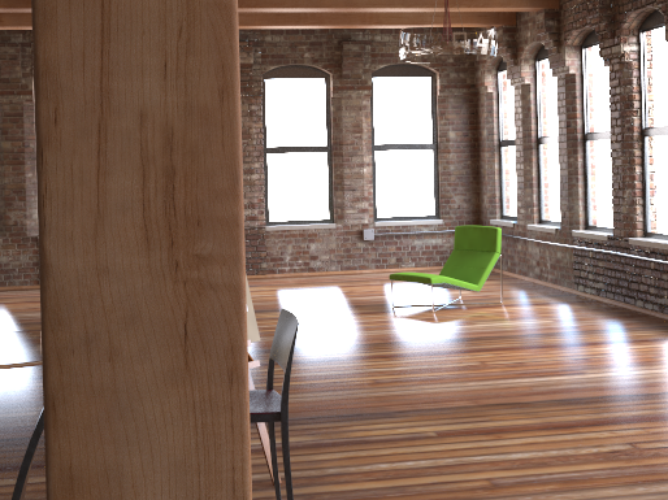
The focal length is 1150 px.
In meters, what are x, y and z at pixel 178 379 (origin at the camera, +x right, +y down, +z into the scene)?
(-0.22, 0.19, 1.69)

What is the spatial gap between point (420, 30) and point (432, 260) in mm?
7127

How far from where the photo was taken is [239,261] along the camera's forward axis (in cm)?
170

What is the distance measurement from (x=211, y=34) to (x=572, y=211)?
36.9 ft

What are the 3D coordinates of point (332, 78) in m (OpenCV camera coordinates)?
(-0.03, -2.31, 15.40)

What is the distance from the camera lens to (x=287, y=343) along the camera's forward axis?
12.1 ft

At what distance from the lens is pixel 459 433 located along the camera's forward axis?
6258 millimetres

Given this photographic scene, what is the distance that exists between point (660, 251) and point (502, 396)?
384cm

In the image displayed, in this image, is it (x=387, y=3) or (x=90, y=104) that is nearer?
(x=90, y=104)

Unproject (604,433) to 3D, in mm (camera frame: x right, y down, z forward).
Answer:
(1437, 969, 6139)

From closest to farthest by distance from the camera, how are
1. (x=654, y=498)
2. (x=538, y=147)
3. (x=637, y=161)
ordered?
(x=654, y=498) → (x=637, y=161) → (x=538, y=147)

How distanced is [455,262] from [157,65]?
10520 mm

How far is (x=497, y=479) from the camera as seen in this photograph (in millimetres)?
5324

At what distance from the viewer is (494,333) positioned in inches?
387

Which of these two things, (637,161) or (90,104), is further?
(637,161)

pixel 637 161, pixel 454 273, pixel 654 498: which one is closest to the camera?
pixel 654 498

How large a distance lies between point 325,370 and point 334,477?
9.29 ft

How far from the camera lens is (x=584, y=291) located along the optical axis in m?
12.2

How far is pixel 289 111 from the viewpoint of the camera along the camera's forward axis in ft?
51.0

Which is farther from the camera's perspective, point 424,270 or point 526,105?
point 424,270

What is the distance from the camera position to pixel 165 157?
1.67 meters

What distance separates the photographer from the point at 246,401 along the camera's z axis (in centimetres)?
171

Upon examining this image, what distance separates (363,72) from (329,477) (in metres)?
10.6
